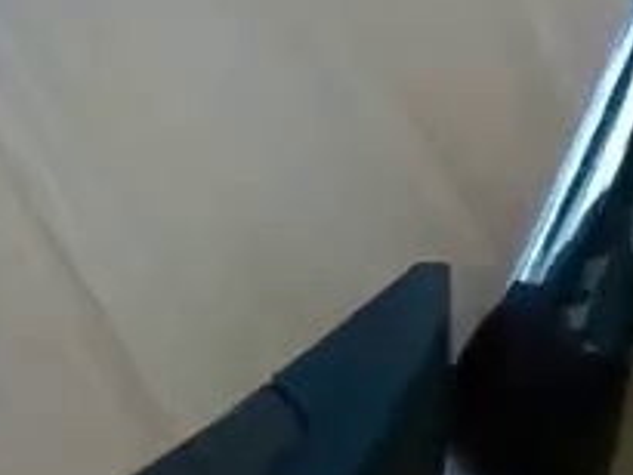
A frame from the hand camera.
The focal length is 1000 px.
Between the spot at column 97, row 158 and the spot at column 430, row 365, which is at greater depth? Return JSON. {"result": "spot at column 97, row 158"}
Estimate the camera's range to the spot at column 97, row 41. (in metres) Return JSON. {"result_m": 0.133}
I wonder if the spot at column 433, row 53 is further away from the camera than the spot at column 137, row 414. Return JSON. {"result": false}
Depth reading at the spot at column 455, row 297? (in metres) Return JSON. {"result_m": 0.120}
